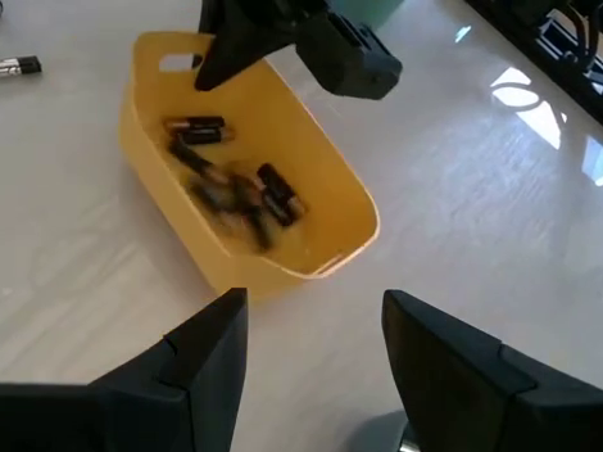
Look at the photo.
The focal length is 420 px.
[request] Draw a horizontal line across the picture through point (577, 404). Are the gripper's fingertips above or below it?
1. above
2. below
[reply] 1.
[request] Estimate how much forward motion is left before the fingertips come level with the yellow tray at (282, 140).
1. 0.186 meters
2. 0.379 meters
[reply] 1.
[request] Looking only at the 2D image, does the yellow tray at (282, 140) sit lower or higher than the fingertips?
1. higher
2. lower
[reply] 1.
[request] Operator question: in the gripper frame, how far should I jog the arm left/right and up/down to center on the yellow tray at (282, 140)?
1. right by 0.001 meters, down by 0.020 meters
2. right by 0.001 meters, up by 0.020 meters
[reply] 2.
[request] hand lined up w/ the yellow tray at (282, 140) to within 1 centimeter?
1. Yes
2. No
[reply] 2.
